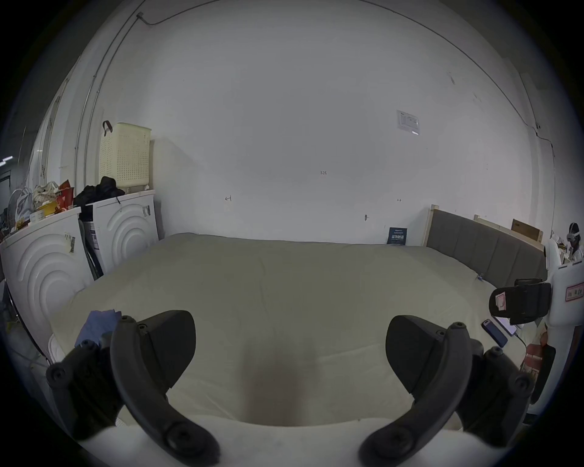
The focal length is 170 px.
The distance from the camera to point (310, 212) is 46 in.
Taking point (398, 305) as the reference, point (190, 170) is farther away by 22 in.
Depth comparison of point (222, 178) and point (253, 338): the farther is point (222, 178).
